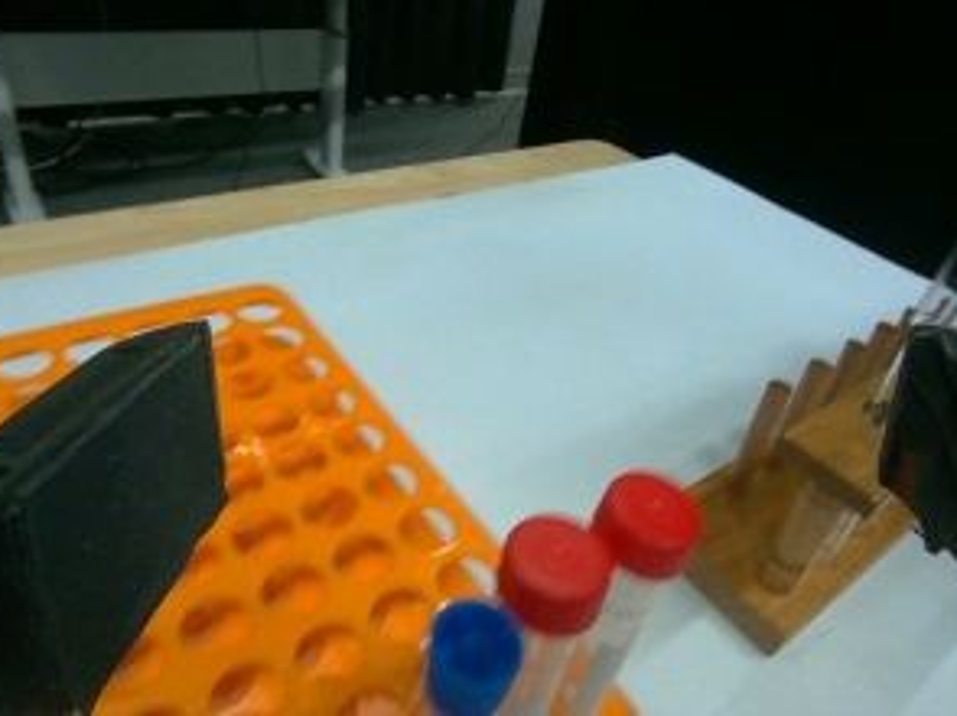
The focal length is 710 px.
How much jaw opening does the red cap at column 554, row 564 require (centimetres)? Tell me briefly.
Around 1.9 centimetres across.
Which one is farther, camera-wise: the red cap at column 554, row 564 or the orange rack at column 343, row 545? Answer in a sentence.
The orange rack is further.
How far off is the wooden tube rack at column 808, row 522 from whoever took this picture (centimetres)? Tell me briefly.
Roughly 24.5 centimetres from the viewpoint.
